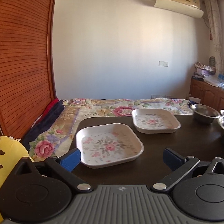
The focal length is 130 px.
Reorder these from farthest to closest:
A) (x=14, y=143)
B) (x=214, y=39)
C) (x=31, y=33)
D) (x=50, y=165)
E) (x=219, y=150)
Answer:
1. (x=214, y=39)
2. (x=31, y=33)
3. (x=14, y=143)
4. (x=219, y=150)
5. (x=50, y=165)

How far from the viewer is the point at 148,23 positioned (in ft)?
5.530

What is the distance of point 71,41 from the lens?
5.948 feet

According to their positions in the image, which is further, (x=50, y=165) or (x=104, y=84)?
(x=104, y=84)

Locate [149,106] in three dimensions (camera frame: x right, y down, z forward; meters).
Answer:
(0.379, -0.058, 1.278)

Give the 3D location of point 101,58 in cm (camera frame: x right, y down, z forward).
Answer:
(-18.1, -86.4, 193.3)

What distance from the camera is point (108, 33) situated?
1.772m

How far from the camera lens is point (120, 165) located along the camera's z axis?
10.18 inches

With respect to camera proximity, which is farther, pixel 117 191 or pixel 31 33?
pixel 31 33

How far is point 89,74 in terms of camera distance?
6.673 ft

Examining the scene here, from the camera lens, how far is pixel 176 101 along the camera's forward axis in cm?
136.4

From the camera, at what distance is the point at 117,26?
172.5cm

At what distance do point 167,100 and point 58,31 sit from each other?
1.996 metres

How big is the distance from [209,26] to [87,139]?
2.795 m

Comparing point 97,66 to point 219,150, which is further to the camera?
point 97,66

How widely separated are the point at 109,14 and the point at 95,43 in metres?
0.559

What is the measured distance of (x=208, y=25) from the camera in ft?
4.876

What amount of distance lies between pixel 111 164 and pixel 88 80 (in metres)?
1.969

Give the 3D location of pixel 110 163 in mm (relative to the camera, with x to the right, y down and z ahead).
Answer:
(-6, 103, 247)

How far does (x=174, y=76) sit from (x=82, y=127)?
6.905 feet

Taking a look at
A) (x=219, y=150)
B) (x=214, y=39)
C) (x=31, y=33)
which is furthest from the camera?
(x=214, y=39)

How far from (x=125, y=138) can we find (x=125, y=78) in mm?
1839

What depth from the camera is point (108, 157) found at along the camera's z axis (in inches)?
11.01
